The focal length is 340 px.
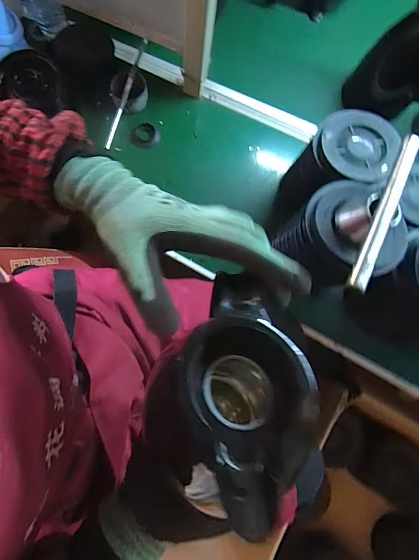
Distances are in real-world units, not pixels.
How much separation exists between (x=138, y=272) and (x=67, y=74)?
0.58 metres

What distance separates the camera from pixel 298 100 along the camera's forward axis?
0.84 metres

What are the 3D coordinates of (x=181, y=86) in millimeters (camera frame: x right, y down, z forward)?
(-62, -424, 658)

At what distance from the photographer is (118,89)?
61.8 centimetres

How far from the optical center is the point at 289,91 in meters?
0.83

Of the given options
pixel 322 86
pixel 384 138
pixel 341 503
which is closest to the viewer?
pixel 384 138

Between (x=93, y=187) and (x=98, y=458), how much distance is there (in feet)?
1.18

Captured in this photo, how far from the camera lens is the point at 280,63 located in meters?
0.78

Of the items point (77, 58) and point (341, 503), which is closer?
point (77, 58)

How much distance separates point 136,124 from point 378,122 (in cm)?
44.0

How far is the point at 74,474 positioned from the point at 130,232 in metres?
0.35

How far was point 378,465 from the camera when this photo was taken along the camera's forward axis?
2.883 feet

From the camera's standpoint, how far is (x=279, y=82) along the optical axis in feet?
2.69

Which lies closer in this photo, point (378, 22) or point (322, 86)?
point (378, 22)

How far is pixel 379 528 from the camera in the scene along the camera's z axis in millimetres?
991

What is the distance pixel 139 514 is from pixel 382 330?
446 mm

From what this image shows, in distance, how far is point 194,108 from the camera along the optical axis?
2.175ft

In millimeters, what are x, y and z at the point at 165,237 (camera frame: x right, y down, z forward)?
(-36, -37, 255)

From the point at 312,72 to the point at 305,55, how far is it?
4.4 cm

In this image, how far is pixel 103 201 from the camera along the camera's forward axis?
262 mm

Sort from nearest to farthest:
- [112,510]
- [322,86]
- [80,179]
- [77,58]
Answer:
[80,179]
[112,510]
[77,58]
[322,86]

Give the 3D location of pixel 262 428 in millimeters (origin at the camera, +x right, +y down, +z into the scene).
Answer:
(27, 78, 233)

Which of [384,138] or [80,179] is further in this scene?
[384,138]
